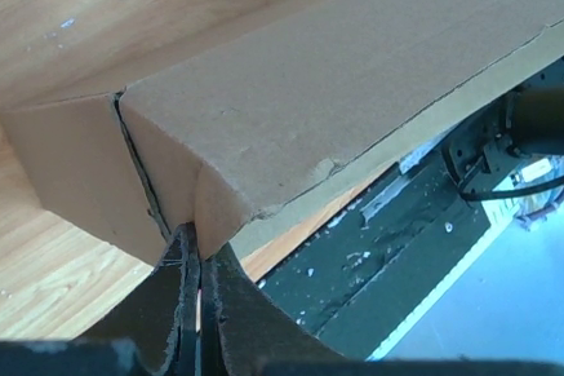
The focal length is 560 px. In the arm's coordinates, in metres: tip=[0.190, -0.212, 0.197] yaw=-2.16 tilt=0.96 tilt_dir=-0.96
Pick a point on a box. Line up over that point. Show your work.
Box: pixel (234, 127)
Where the gripper would land: (81, 202)
Offset right in the picture ≈ 0.002 m
Offset up in the picture ≈ 0.028 m
Picture right, in the arm's axes = (cos(yaw), sin(yaw)) = (cos(-2.16), sin(-2.16)) = (-0.556, -0.831)
Picture up, in the arm's axes = (-sin(yaw), cos(yaw)) = (0.831, -0.556)
Move = offset right · picture right + offset up · picture up = 0.002 · (-0.556, -0.831) + 0.028 · (0.831, -0.556) = (0.022, -0.017) m
Goal = tip + move = (0.190, -0.212) + (0.022, -0.017) = (0.212, -0.229) m
Length of the move = √(0.022² + (-0.017)²) = 0.028 m
Already lined up (within 0.02 m)? 0.028 ≥ 0.02, so no
